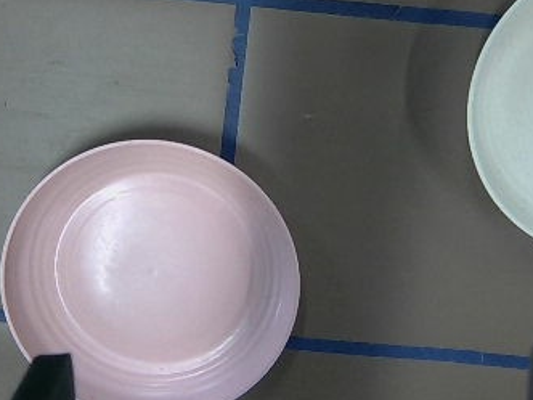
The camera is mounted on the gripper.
Is the pink plate at pixel (150, 265) inside 92 centimetres of the manipulator's finger tips? Return a boolean.
True

